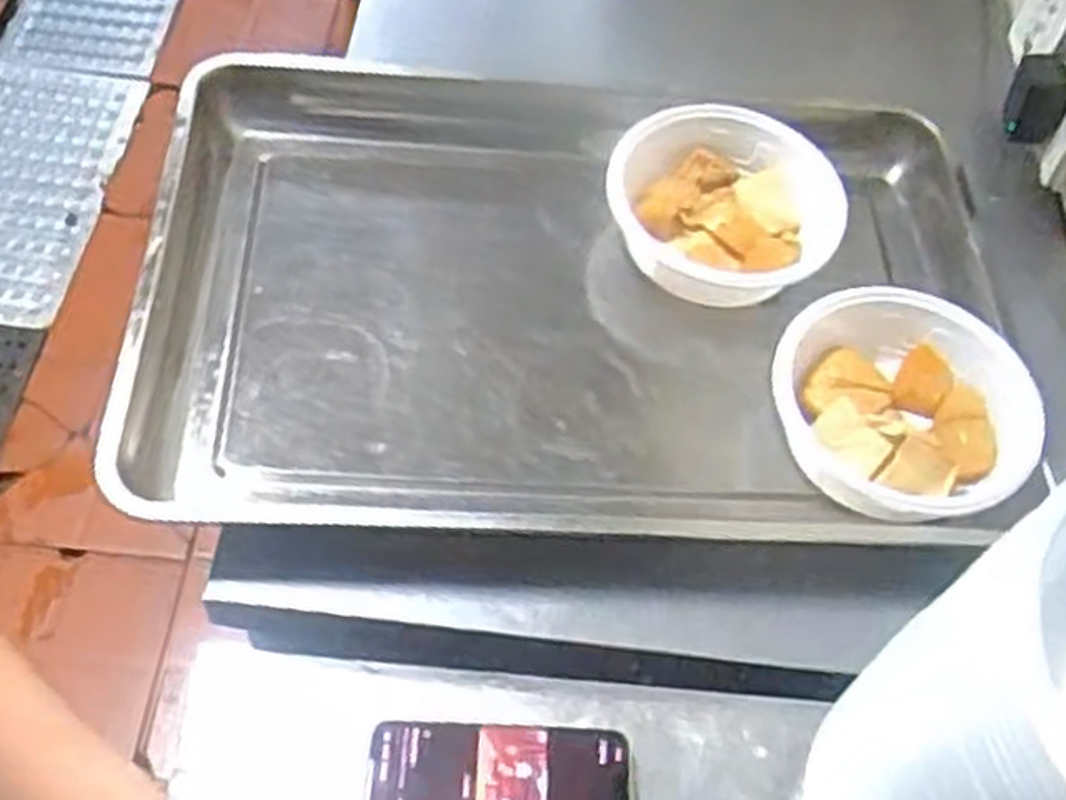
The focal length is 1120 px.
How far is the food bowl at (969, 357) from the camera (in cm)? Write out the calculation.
Endpoints: (774, 403), (1043, 403)
True size ~ 17.9 cm
Size in pixels = 1043 - 774 = 269 px
Depth = focal length * true size / size in pixels = 1120 * 17.9 / 269 = 74.5 cm
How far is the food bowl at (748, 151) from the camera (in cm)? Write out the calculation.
Endpoints: (607, 204), (848, 204)
True size ~ 17.5 cm
Size in pixels = 848 - 607 = 241 px
Depth = focal length * true size / size in pixels = 1120 * 17.5 / 241 = 81.3 cm
